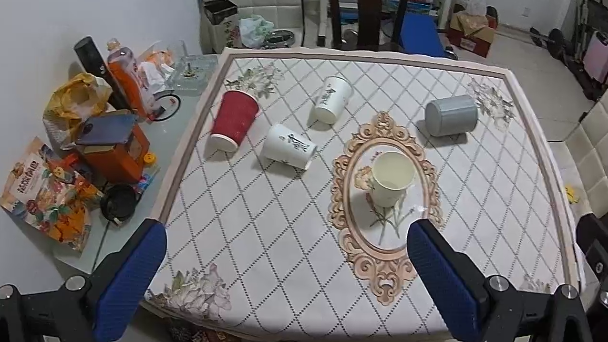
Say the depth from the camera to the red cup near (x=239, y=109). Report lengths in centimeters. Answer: Maybe 59.5 cm.
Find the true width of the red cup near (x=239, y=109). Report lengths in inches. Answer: Something like 2.8 in.
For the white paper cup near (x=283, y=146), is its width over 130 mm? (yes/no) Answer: no
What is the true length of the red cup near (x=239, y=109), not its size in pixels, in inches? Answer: 5.1 in end to end.
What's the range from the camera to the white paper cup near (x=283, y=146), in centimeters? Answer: 53.2 cm or so.
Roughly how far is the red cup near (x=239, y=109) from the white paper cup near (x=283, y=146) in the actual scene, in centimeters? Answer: My estimate is 13.2 cm.
